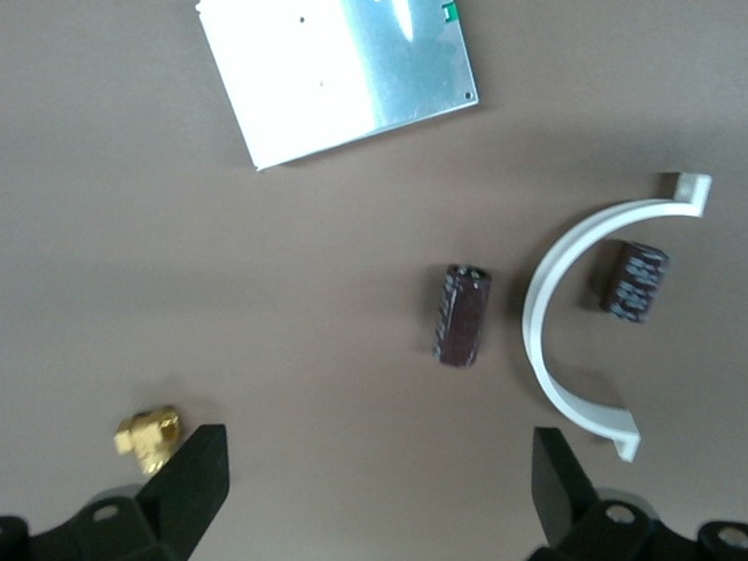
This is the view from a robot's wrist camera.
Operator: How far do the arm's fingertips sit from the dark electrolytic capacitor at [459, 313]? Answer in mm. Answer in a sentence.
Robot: The dark electrolytic capacitor at [459, 313] is 171 millimeters away.
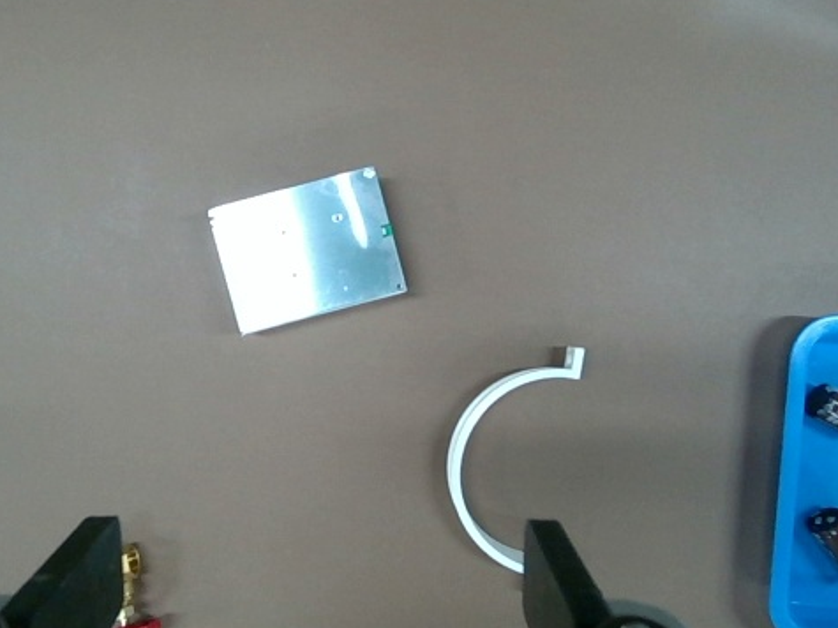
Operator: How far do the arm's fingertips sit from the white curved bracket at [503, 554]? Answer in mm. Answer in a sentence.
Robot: The white curved bracket at [503, 554] is 412 millimeters away.
